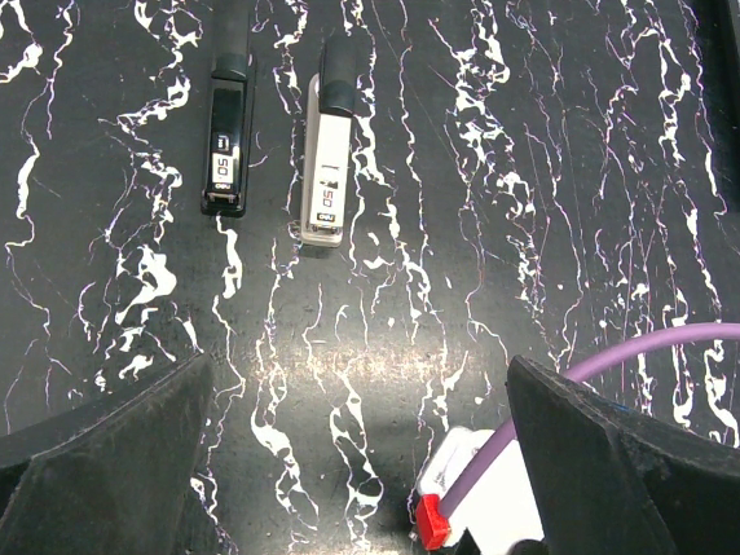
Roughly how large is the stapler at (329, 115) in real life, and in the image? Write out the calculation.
Real size: about 16.0 cm
Edges: (320, 246), (335, 35)
Apparent size = sqrt((335 - 320)^2 + (246 - 35)^2) = 212 px
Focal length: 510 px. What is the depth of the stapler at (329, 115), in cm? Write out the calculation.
Distance from the camera = focal length * real size / apparent size = 510 * 16.0 / 212 = 38.5 cm
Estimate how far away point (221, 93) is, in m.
0.358
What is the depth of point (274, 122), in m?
0.407
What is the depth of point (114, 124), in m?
0.376
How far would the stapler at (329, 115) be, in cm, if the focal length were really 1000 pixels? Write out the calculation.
Distance from the camera = focal length * real size / apparent size = 1000 * 16.0 / 212 = 75.5 cm
